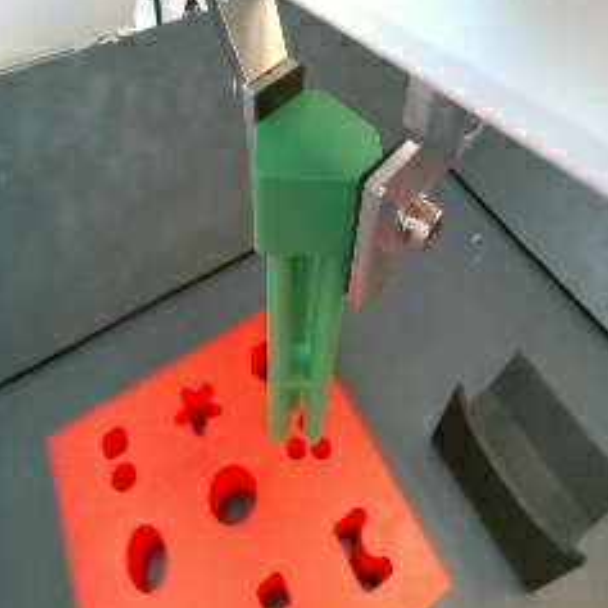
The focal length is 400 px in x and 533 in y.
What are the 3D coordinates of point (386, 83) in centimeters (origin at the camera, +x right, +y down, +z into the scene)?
(10.7, -21.6, 53.0)

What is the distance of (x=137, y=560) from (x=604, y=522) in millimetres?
392

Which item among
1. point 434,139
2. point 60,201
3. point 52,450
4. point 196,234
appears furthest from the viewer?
point 196,234

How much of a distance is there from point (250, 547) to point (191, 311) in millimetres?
222

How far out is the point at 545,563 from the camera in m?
0.295

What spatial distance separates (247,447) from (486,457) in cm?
19.0

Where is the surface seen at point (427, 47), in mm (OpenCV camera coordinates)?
(22, -34, 73)

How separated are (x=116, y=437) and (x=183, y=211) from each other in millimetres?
201

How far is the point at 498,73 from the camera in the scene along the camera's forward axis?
0.217ft

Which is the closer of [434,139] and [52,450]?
[434,139]

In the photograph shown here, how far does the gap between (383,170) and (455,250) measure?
0.426 metres

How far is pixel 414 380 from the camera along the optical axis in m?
0.414

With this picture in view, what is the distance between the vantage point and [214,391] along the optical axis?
345 mm

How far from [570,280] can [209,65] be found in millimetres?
452

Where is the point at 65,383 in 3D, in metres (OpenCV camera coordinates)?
(-0.243, 0.061, 0.398)

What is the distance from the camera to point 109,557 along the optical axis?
27.8 centimetres

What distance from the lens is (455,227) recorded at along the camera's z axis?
0.526 meters

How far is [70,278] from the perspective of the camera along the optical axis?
40.7cm

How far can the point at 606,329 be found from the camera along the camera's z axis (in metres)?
0.447

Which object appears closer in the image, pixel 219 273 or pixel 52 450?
pixel 52 450

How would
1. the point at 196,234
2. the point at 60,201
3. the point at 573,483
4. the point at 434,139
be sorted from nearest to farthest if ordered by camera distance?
1. the point at 434,139
2. the point at 573,483
3. the point at 60,201
4. the point at 196,234

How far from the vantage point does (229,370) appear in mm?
355

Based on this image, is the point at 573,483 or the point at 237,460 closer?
the point at 237,460
